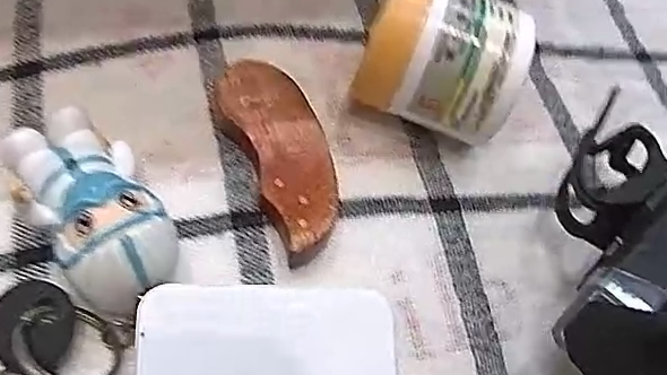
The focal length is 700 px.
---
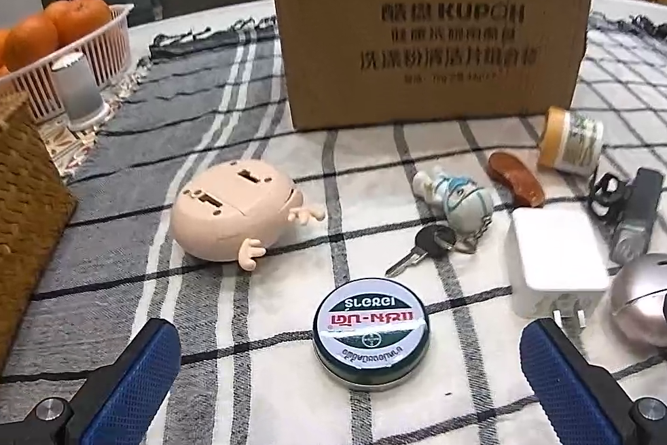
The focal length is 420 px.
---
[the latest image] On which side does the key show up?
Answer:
right
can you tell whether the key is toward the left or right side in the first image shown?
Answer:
left
